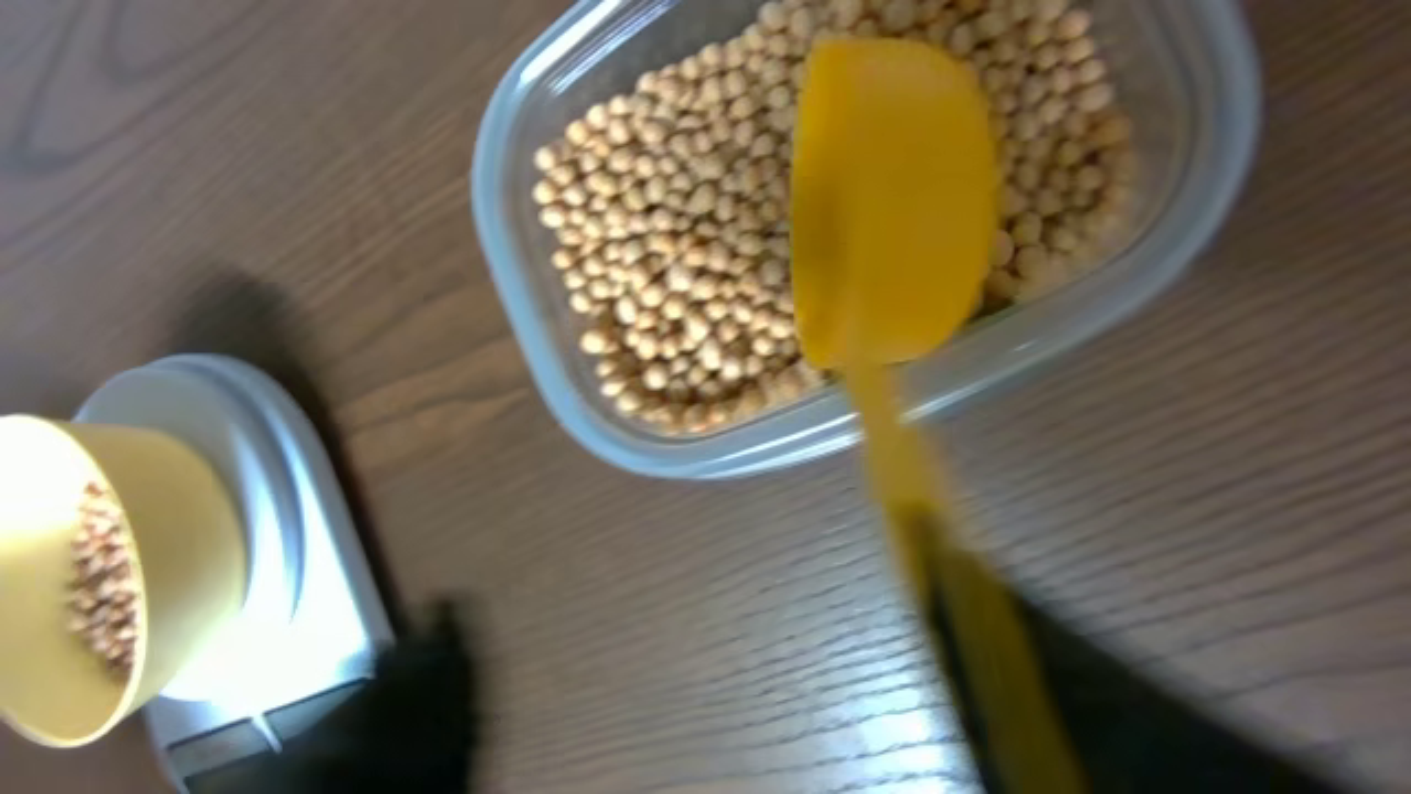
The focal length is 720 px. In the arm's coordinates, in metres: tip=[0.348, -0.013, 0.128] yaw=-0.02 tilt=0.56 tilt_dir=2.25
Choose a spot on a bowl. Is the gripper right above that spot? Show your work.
Bowl: pixel (67, 698)
Going straight down, the gripper lands at: (869, 501)
Offset right in the picture ≈ -0.289 m
Offset up in the picture ≈ -0.086 m
Picture right, in the arm's axes = (cos(yaw), sin(yaw)) = (cos(-0.02), sin(-0.02)) = (1.000, -0.020)
Picture up, in the arm's axes = (-sin(yaw), cos(yaw)) = (0.020, 1.000)
Move = offset right × picture right + offset up × picture up = -0.289 × (1.000, -0.020) + (-0.086) × (0.020, 1.000) = (-0.291, -0.080) m
Target = tip + move = (0.348, -0.013) + (-0.291, -0.080) = (0.057, -0.093) m
Distance to move = √((-0.291)² + (-0.080)²) = 0.302 m
Lined up (within 0.02 m)? 0.302 ≥ 0.02, so no
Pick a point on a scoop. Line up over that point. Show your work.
Scoop: pixel (894, 221)
Going straight down, the gripper lands at: (869, 501)
Offset right in the picture ≈ 0.019 m
Offset up in the picture ≈ 0.066 m
Picture right, in the arm's axes = (cos(yaw), sin(yaw)) = (cos(-0.02), sin(-0.02)) = (1.000, -0.020)
Picture up, in the arm's axes = (-sin(yaw), cos(yaw)) = (0.020, 1.000)
Move = offset right × picture right + offset up × picture up = 0.019 × (1.000, -0.020) + 0.066 × (0.020, 1.000) = (0.020, 0.066) m
Target = tip + move = (0.348, -0.013) + (0.020, 0.066) = (0.368, 0.053) m
Distance to move = √(0.020² + 0.066²) = 0.069 m
Lined up to begin with (within 0.02 m)? 0.069 ≥ 0.02, so no
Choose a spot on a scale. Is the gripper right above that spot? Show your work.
Scale: pixel (287, 664)
Going straight down, the gripper lands at: (869, 501)
Offset right in the picture ≈ -0.233 m
Offset up in the picture ≈ -0.082 m
Picture right, in the arm's axes = (cos(yaw), sin(yaw)) = (cos(-0.02), sin(-0.02)) = (1.000, -0.020)
Picture up, in the arm's axes = (-sin(yaw), cos(yaw)) = (0.020, 1.000)
Move = offset right × picture right + offset up × picture up = -0.233 × (1.000, -0.020) + (-0.082) × (0.020, 1.000) = (-0.235, -0.077) m
Target = tip + move = (0.348, -0.013) + (-0.235, -0.077) = (0.113, -0.090) m
Distance to move = √((-0.235)² + (-0.077)²) = 0.247 m
Lined up (within 0.02 m)? 0.247 ≥ 0.02, so no
